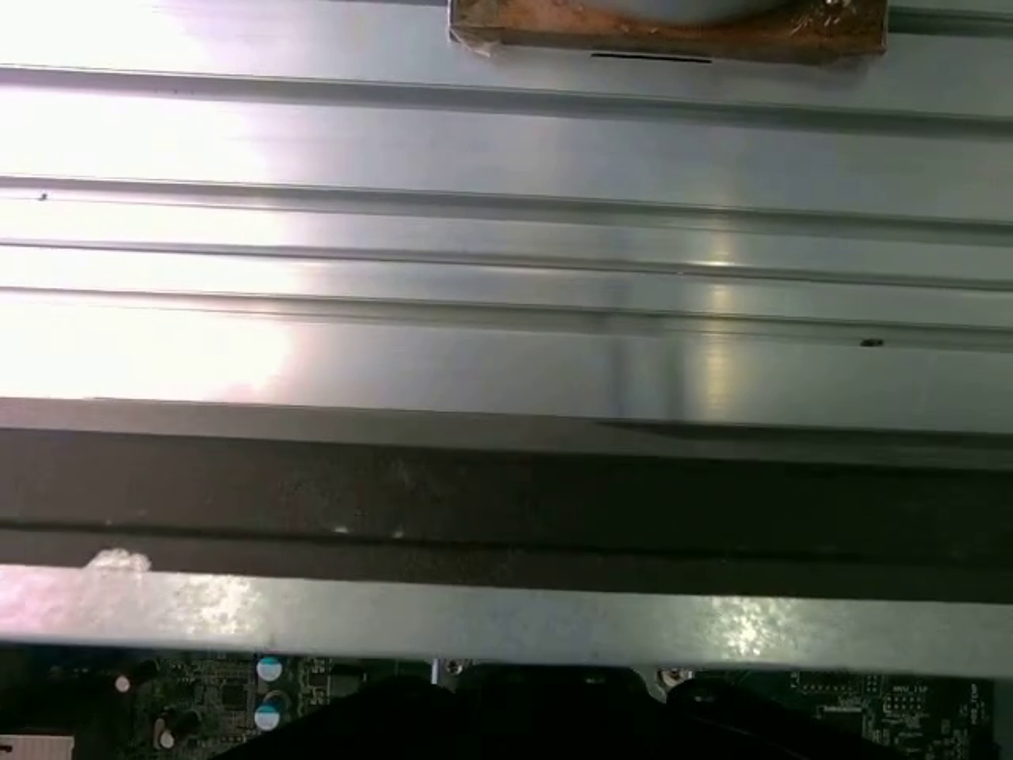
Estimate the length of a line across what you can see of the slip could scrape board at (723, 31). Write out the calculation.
Real size ≈ 15.6 cm
Endpoints: (453, 31), (885, 31)
Size in pixels = 885 - 453 = 432 px
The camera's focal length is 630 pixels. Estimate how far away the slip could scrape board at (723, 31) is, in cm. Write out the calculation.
Distance = focal length × real size / size in pixels = 630 × 15.6 / 432 = 22.8 cm
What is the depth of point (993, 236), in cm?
23.6
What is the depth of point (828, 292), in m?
0.236
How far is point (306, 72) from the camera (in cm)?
22.8
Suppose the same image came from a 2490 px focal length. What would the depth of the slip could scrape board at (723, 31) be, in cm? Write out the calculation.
Distance = focal length × real size / size in pixels = 2490 × 15.6 / 432 = 89.9 cm
